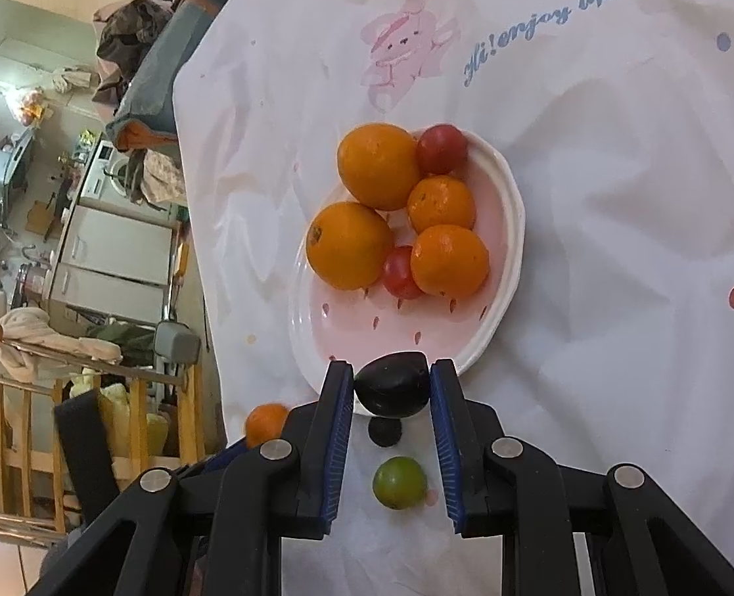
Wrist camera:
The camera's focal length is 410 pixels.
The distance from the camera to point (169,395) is two hundred four centimetres.
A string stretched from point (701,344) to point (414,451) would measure seventeen centimetres.
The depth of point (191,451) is one hundred thirty-seven centimetres.
